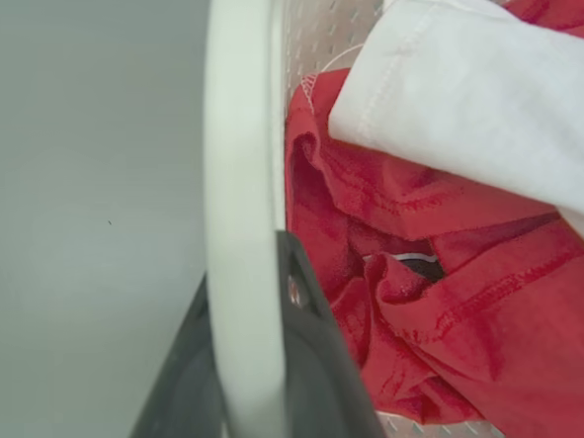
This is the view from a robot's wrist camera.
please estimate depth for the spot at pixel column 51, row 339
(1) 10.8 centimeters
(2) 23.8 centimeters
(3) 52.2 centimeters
(2)
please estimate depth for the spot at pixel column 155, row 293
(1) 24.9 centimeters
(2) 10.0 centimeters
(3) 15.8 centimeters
(1)
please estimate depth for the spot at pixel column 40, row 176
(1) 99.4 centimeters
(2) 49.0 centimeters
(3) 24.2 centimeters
(3)
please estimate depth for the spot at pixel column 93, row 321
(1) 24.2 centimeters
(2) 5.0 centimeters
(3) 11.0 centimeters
(1)
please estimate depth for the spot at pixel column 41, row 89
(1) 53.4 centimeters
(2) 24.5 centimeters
(2)
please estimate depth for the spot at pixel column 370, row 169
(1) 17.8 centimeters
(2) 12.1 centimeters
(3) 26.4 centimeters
(1)
